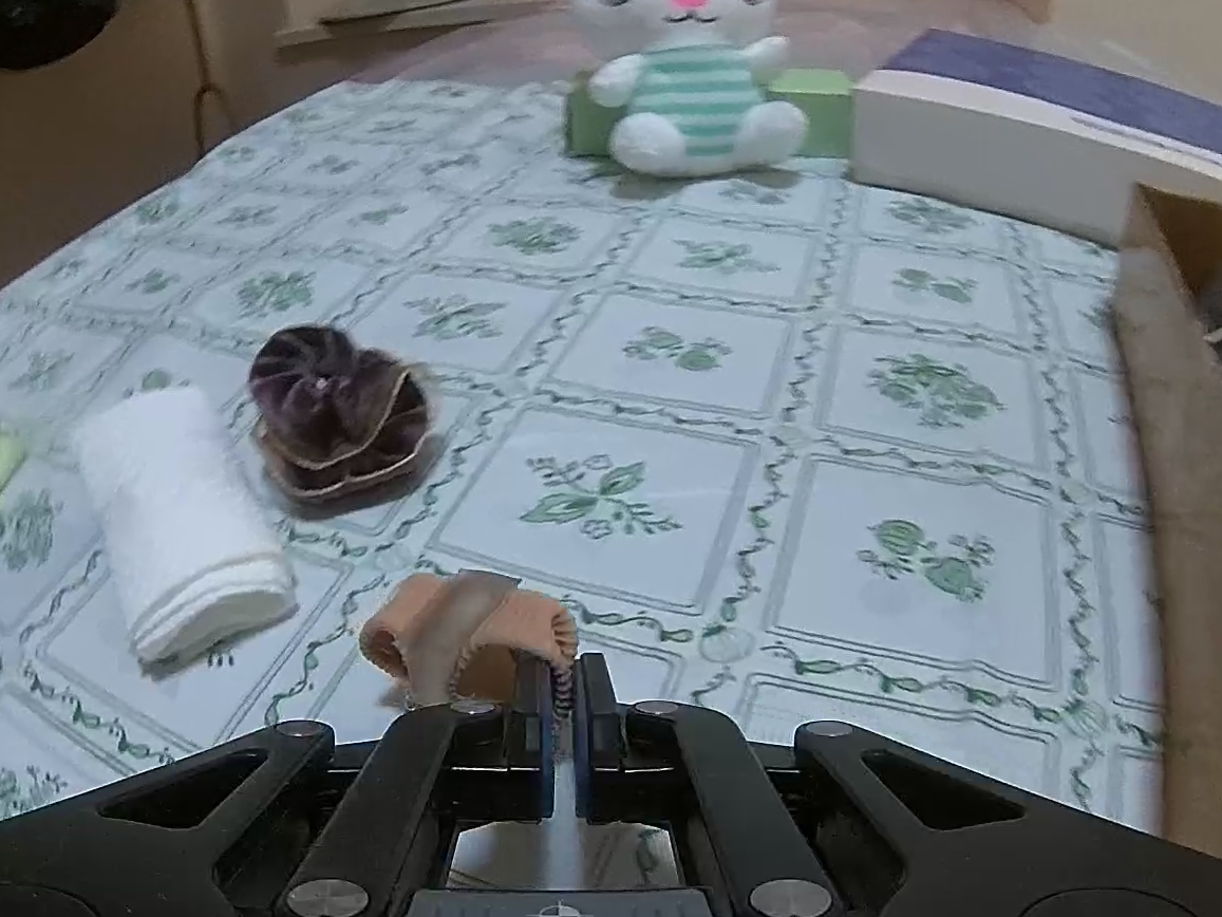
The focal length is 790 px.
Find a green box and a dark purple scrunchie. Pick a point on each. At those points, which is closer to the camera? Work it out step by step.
Green box: at (813, 105), depth: about 43.4 cm
Dark purple scrunchie: at (339, 416), depth: about 23.5 cm
Comparison: 23.5 < 43.4
Closer: dark purple scrunchie
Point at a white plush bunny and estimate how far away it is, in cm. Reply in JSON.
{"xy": [682, 59], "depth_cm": 39.0}
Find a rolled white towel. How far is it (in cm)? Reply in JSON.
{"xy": [179, 522], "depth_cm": 20.9}
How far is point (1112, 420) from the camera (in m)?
0.242
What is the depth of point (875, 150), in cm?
39.9
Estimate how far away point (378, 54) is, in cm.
136.3
